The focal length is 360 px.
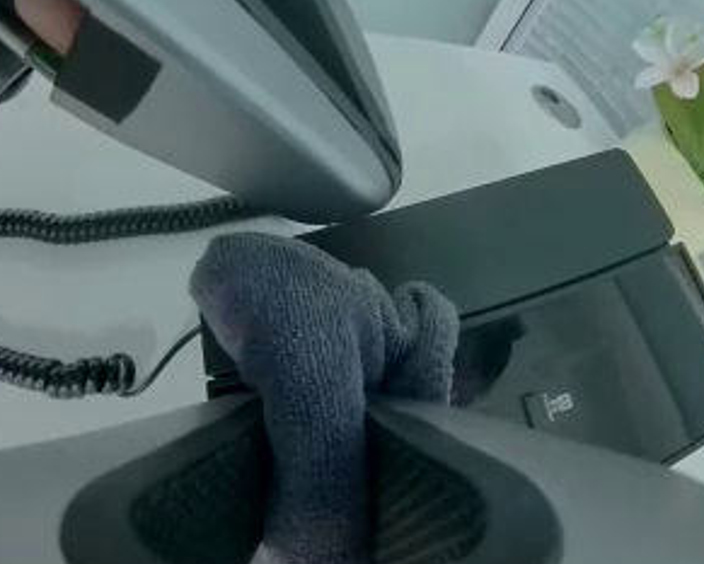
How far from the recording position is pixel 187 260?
0.529 feet

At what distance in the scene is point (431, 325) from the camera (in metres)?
0.117

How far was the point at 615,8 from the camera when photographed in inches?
13.26

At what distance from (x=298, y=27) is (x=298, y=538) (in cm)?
13.0

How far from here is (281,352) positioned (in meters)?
0.091

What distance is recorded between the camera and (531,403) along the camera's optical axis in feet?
0.385

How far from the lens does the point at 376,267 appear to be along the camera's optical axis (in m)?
0.134

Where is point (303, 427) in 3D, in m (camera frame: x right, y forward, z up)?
(-0.012, 0.092, -0.037)

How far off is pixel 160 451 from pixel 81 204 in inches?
5.87

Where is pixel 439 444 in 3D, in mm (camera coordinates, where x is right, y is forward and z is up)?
(20, 83, -37)

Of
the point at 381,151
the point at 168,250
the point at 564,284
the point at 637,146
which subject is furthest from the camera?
the point at 637,146

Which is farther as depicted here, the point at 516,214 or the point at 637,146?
the point at 637,146

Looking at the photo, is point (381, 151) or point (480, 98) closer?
point (381, 151)

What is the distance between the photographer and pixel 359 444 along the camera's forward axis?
0.098 metres

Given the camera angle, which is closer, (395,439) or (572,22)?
(395,439)

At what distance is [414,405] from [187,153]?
9.0cm

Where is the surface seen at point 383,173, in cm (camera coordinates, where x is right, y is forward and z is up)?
(0.7, 8.0, 2.4)

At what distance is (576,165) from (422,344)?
99 millimetres

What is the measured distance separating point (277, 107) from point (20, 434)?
0.160 m

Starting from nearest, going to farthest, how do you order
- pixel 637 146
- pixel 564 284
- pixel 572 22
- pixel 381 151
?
pixel 381 151 < pixel 564 284 < pixel 637 146 < pixel 572 22

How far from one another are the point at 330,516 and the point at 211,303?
6.4 cm

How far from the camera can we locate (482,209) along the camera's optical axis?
0.447 ft

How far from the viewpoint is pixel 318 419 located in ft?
0.305
